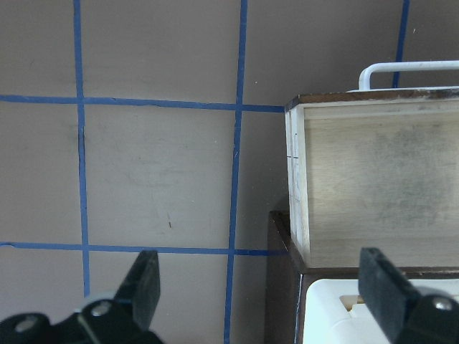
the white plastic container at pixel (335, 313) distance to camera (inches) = 11.3
